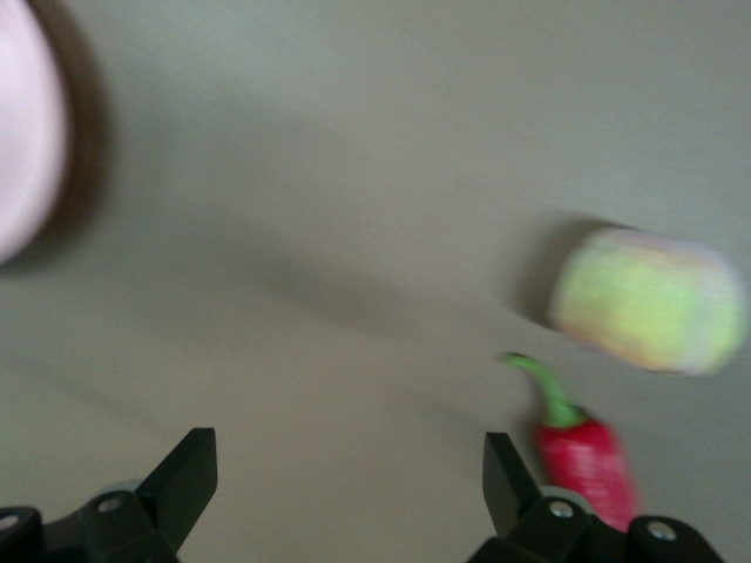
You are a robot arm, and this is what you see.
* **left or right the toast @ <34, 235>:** toast not found
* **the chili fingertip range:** 15.1 cm
